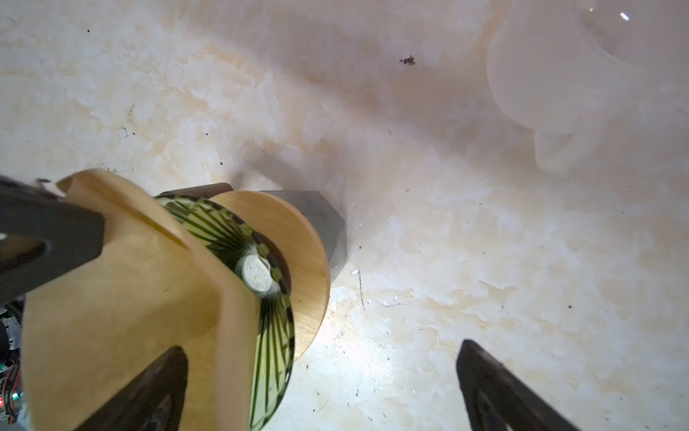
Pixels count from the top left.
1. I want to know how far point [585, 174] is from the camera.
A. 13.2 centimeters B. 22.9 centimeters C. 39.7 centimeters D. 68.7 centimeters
B.
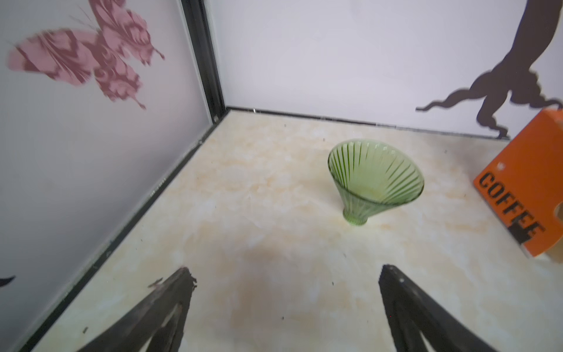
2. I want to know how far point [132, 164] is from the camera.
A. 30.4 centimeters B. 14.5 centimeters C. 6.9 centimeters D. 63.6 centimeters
A.
